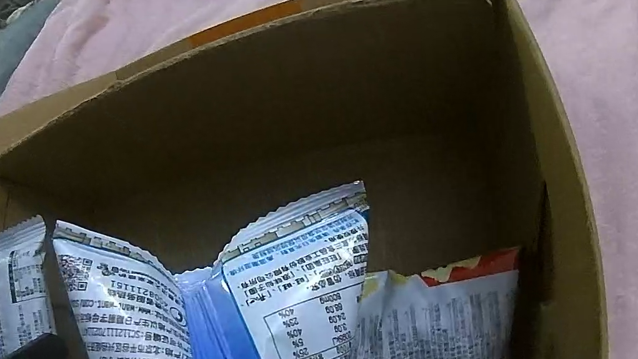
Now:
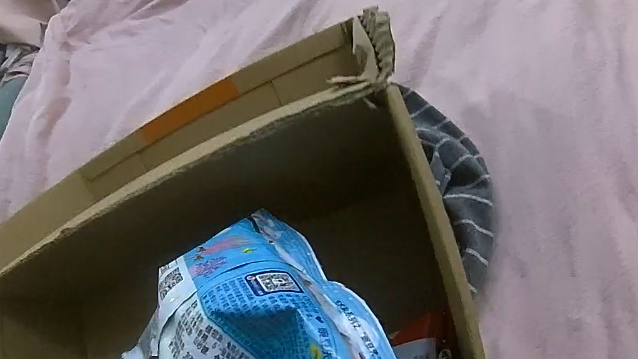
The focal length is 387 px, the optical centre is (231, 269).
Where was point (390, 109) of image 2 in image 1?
[503, 13]
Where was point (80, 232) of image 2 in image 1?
[130, 91]
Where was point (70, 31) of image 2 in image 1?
out of view
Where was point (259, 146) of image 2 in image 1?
[365, 19]
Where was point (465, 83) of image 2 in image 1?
hidden
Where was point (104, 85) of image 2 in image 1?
[145, 10]
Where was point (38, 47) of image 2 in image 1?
out of view
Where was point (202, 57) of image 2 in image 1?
out of view
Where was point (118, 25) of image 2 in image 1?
out of view
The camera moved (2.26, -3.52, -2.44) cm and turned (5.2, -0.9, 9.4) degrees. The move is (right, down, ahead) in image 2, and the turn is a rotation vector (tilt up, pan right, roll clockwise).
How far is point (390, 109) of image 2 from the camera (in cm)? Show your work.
Same point in image 1: (503, 13)
Lens distortion: too large to triangulate
Depth ≈ 10.9 cm
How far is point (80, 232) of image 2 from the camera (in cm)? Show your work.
Same point in image 1: (130, 91)
Lens distortion: too large to triangulate
Depth ≈ 17.6 cm
